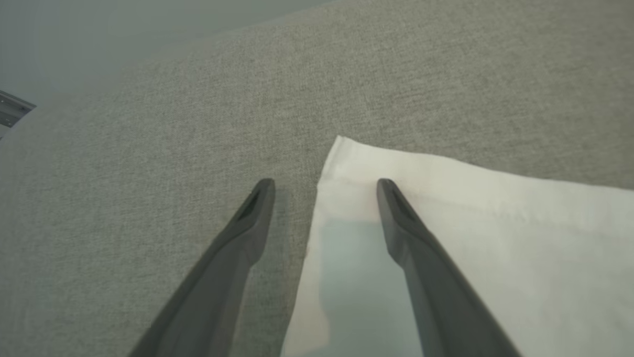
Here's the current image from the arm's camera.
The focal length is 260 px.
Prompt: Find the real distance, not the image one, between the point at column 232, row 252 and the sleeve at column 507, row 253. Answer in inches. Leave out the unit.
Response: 3.7

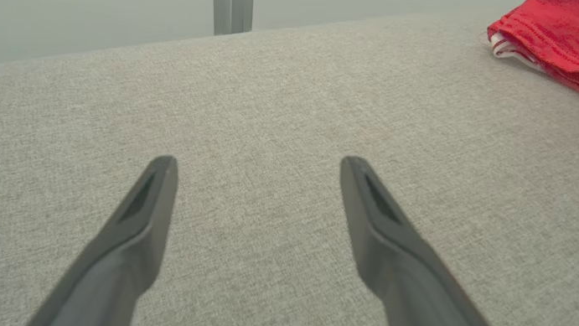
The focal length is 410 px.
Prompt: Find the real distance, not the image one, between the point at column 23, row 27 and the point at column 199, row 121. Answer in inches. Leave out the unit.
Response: 18.6

